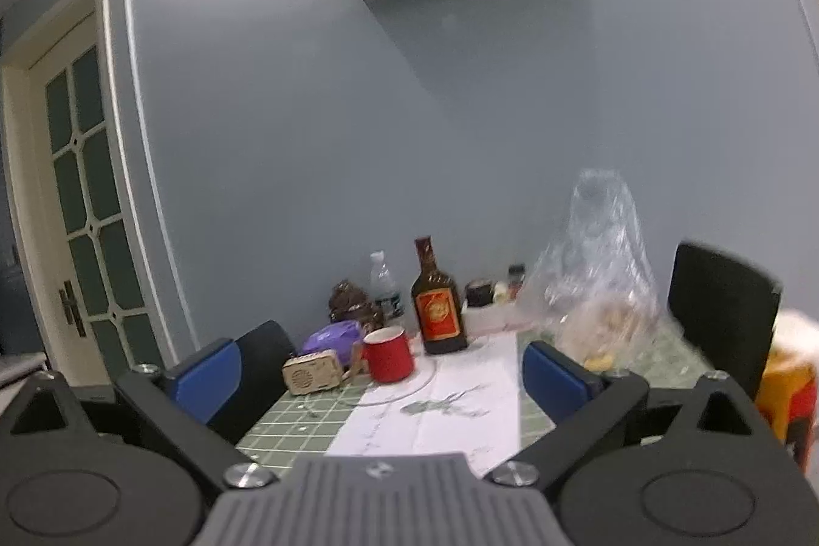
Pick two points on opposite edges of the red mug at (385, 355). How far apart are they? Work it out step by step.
True size ≈ 8.4 cm
Opposite edges: (368, 361), (409, 348)
Apparent size = √((409 - 368)² + (361 - 348)²) = 43 px
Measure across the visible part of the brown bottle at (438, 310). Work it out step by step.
True size ≈ 25.1 cm
Opposite edges: (421, 238), (449, 352)
Apparent size = √((449 - 421)² + (352 - 238)²) = 117 px
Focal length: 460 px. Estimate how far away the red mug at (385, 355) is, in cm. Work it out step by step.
Distance from the camera = focal length × true size / apparent size = 460 × 8.4 / 43 = 89.9 cm
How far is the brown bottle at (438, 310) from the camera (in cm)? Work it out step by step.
Distance from the camera = focal length × true size / apparent size = 460 × 25.1 / 117 = 98.7 cm
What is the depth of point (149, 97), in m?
1.243
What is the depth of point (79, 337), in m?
1.660
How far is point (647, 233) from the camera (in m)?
0.972
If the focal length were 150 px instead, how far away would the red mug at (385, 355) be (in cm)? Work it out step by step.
Distance from the camera = focal length × true size / apparent size = 150 × 8.4 / 43 = 29.3 cm
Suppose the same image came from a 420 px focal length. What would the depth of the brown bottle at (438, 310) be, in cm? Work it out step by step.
Distance from the camera = focal length × true size / apparent size = 420 × 25.1 / 117 = 90.1 cm
